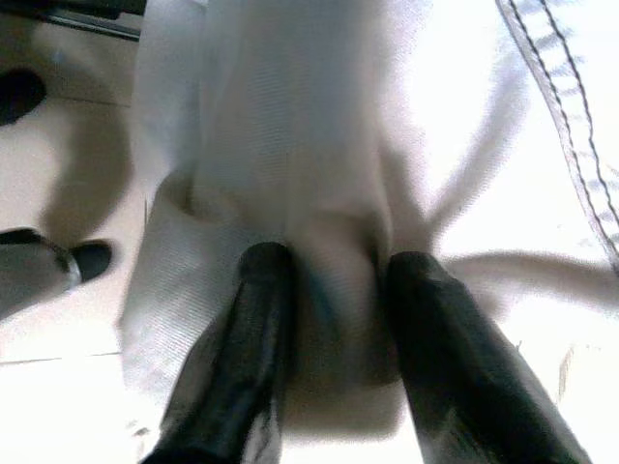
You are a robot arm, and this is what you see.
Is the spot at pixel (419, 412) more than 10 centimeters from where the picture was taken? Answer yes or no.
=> No
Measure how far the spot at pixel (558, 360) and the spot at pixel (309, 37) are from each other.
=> 10.9 centimeters
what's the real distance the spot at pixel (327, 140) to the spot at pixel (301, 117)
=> 0.9 centimeters
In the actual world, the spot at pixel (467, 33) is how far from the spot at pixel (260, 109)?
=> 5.4 centimeters
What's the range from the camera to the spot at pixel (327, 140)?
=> 9.1 centimeters
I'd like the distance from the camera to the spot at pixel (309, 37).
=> 9.1 centimeters
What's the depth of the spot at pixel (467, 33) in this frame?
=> 9.3 centimeters
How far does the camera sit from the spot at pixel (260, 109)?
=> 10.2 centimeters
